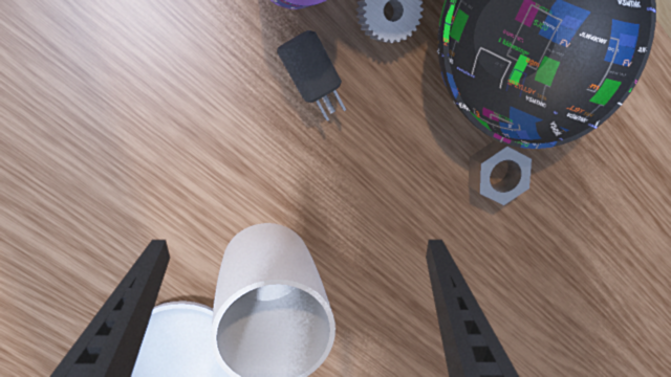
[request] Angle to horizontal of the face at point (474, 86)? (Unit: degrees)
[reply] 34 deg
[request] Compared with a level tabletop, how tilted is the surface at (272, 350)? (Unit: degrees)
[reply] 89 deg
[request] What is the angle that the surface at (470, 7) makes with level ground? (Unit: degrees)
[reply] 30 deg
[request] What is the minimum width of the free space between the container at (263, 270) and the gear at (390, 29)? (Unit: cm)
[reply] 14 cm
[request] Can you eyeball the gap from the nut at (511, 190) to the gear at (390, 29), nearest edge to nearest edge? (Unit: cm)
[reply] 10 cm
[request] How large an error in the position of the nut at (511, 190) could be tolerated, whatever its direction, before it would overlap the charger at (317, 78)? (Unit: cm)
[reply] 11 cm
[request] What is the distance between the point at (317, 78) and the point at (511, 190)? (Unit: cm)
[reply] 17 cm
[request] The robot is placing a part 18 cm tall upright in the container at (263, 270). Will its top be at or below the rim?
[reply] No
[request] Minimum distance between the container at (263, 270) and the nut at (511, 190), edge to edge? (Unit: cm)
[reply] 13 cm
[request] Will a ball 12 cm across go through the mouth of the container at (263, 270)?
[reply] No
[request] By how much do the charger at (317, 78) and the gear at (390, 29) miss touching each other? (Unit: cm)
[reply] 3 cm
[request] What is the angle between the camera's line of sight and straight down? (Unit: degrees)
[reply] 20 deg
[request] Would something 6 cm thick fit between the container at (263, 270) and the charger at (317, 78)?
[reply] Yes
